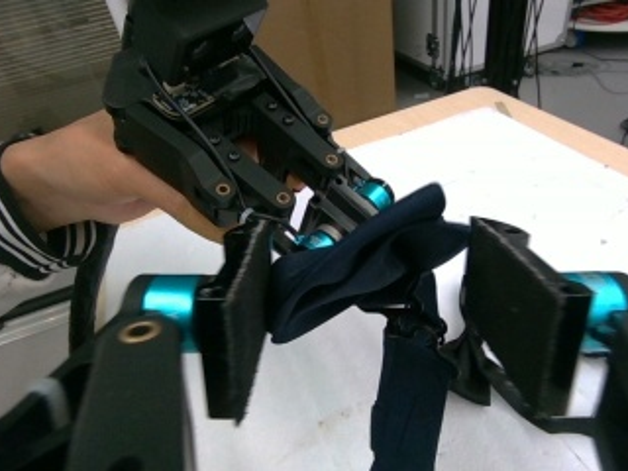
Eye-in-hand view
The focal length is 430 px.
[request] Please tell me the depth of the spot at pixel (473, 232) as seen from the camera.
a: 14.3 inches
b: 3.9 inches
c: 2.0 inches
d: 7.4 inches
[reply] b
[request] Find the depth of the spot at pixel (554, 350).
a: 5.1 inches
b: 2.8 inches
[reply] b
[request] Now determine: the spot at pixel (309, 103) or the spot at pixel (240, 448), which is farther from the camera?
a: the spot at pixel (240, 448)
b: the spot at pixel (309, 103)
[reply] a
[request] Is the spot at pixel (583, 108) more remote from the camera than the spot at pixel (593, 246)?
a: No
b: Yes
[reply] b
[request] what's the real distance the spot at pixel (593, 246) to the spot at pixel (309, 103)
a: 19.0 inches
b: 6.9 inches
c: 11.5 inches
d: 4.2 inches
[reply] c
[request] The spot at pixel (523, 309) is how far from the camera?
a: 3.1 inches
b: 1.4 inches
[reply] a
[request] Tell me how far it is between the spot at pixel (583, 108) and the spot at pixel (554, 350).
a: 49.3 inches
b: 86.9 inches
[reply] b
